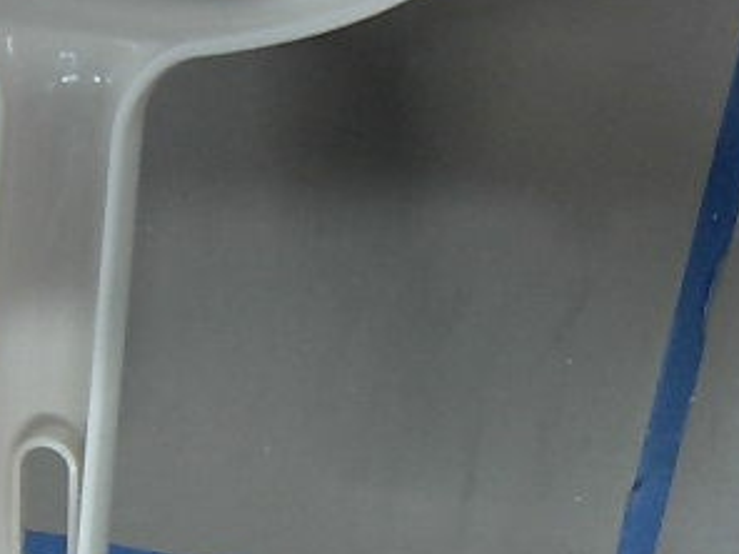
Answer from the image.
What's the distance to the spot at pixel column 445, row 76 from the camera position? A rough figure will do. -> 30 cm, roughly.
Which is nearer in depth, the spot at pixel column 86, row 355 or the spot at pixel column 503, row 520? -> The spot at pixel column 86, row 355 sits closer.
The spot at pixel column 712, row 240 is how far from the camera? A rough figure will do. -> 30 cm, roughly.
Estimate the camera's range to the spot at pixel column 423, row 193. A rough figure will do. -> Looks like 31 cm.
